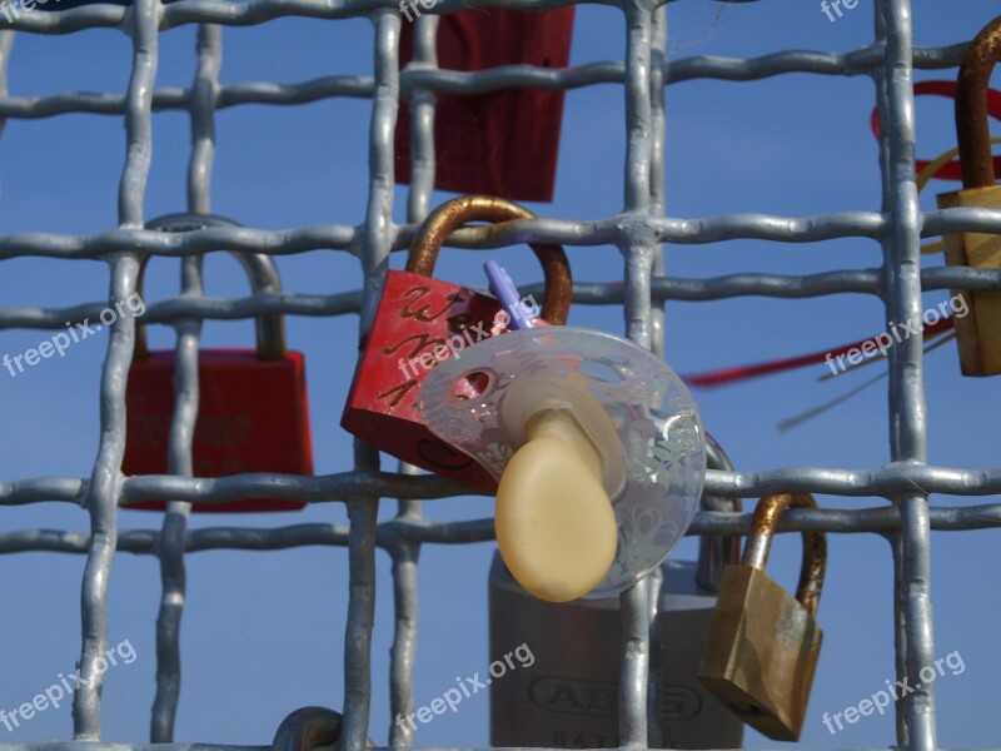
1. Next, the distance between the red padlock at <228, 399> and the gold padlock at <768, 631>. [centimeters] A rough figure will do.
16 cm
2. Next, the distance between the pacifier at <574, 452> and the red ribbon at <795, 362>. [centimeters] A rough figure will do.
12 cm
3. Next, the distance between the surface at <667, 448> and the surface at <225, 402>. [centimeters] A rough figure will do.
19 cm
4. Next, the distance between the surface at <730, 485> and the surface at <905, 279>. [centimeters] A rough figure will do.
5 cm
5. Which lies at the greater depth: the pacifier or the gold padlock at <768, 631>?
the gold padlock
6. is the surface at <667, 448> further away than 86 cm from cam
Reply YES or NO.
NO
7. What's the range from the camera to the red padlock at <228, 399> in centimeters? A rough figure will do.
56 cm
